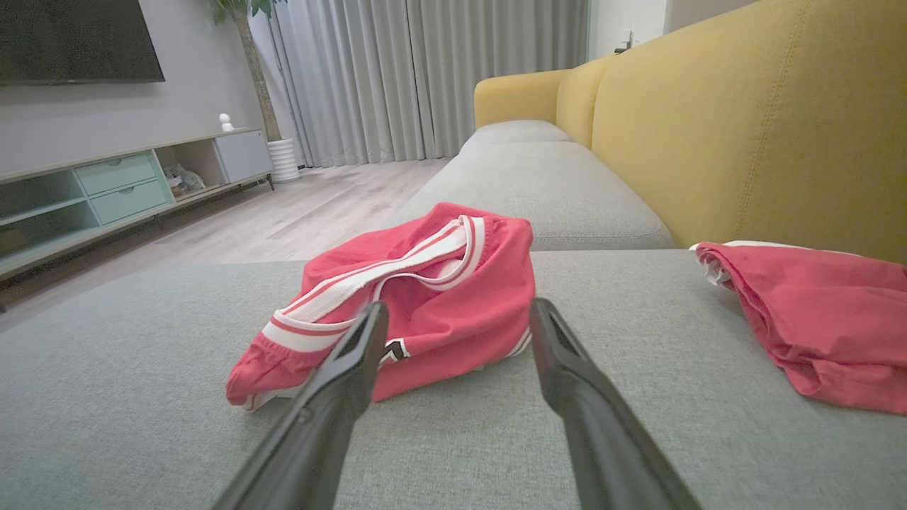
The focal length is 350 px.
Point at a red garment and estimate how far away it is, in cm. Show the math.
Location: (426, 298)
Opposite edges: (240, 359), (531, 262)
Span in pixels = √((531 - 240)² + (359 - 262)²) = 307 px
Physical span ≈ 21.0 cm
Depth = focal length · physical span / span in pixels = 350 · 21.0 / 307 = 23.9 cm
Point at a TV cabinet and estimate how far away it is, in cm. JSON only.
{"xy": [107, 192], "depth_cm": 171.7}
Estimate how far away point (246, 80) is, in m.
3.023
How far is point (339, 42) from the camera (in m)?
3.284
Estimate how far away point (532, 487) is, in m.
0.186
